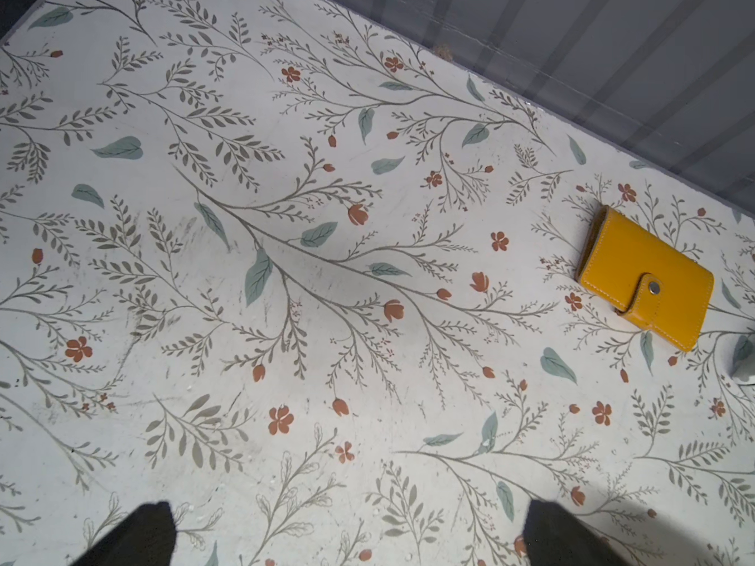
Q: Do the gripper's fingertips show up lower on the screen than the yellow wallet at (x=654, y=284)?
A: Yes.
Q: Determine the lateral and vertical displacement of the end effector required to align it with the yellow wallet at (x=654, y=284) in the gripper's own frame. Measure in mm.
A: You'd move 245 millimetres to the right and 30 millimetres down.
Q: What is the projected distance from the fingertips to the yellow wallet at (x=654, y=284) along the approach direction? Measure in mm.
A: Looks like 208 millimetres.
